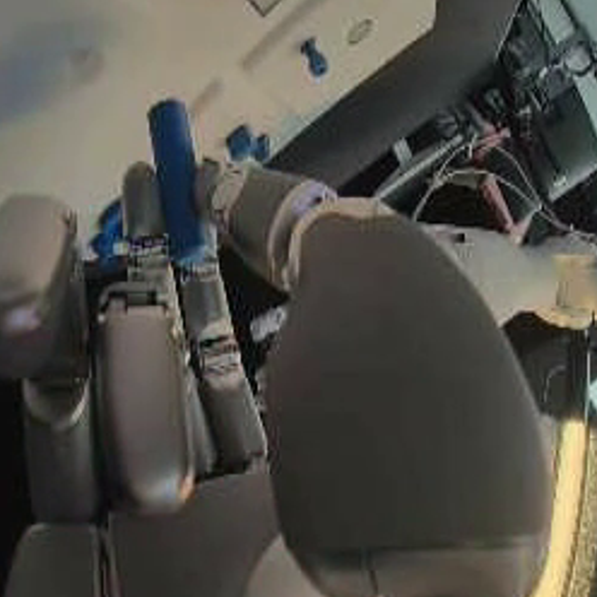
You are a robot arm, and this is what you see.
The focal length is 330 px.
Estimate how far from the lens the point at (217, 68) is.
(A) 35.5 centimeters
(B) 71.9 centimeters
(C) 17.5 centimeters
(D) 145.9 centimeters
(C) 17.5 centimeters
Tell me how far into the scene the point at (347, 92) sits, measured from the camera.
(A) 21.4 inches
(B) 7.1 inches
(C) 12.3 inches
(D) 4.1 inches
(C) 12.3 inches
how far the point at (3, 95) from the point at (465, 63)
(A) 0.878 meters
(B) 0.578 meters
(B) 0.578 meters
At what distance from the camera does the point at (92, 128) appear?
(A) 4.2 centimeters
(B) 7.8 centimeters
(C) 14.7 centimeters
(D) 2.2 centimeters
(C) 14.7 centimeters
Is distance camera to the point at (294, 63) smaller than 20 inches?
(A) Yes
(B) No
(A) Yes
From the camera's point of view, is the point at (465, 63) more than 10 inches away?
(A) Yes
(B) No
(A) Yes
